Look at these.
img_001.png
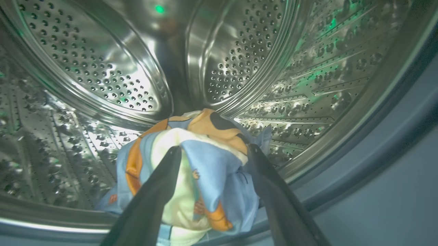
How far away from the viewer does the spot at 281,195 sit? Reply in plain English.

About 68 mm.

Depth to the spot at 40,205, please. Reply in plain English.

About 134 mm.

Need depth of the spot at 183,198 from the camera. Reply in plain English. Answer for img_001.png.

It's roughly 118 mm from the lens.

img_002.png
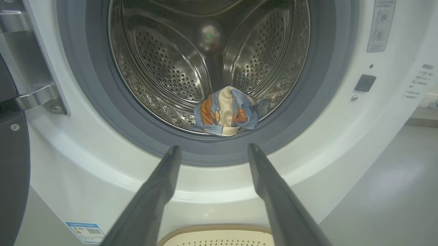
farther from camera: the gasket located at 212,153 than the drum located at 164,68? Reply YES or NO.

NO.

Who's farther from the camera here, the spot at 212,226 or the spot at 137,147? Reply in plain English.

The spot at 212,226, it's more distant.

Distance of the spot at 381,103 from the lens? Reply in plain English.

Maybe 226 mm.

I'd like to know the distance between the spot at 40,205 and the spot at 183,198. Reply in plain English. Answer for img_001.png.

Around 130 mm, point to point.

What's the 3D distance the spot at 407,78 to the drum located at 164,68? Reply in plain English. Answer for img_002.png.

~554 mm

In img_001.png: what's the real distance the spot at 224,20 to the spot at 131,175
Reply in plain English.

Estimated: 288 mm.

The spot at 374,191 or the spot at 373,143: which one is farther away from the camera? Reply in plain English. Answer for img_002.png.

Looks like the spot at 374,191.

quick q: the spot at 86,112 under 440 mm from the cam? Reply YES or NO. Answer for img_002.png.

YES.

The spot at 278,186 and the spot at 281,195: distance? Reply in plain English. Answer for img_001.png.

approx 4 mm

